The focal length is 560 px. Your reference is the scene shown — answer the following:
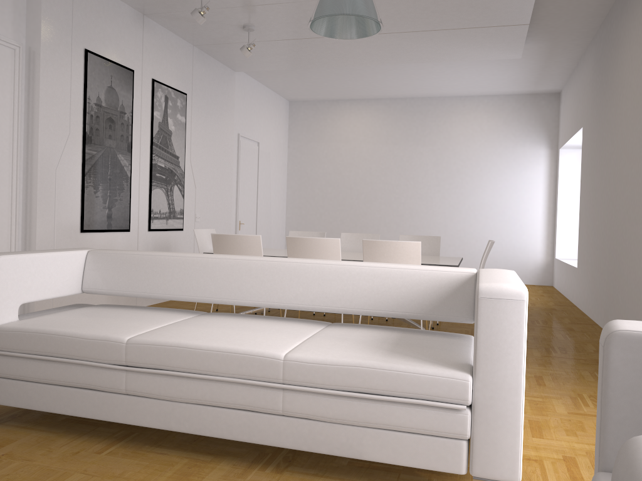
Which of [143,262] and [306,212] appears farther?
[306,212]

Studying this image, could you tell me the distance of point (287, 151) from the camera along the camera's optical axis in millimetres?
11485

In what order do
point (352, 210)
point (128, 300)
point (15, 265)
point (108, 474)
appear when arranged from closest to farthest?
1. point (108, 474)
2. point (15, 265)
3. point (128, 300)
4. point (352, 210)

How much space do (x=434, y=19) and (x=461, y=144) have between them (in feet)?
15.4

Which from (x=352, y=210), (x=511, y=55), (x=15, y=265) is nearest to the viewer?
(x=15, y=265)

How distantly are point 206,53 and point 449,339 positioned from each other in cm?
621

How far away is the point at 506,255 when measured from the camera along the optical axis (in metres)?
10.3

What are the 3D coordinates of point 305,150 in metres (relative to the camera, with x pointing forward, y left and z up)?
(11.39, 0.33, 1.61)

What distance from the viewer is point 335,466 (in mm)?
2426

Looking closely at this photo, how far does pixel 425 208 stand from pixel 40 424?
8.75 metres

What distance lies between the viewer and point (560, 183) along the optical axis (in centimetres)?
984

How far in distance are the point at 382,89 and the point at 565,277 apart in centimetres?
452

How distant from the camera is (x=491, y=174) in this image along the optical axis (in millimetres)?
10379

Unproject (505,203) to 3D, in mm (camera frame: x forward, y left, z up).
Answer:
(10322, -3417, 476)

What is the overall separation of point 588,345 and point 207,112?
5546 millimetres

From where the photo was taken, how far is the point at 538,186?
1016cm

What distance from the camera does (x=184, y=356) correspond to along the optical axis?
2401 mm

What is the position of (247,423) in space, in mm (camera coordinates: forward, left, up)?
(2340, 307, -818)

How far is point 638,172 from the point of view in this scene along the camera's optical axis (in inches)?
189

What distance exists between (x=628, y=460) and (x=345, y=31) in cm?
337

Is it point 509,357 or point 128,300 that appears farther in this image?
point 128,300

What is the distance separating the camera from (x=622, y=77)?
5466 millimetres

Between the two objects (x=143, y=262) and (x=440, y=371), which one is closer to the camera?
(x=440, y=371)
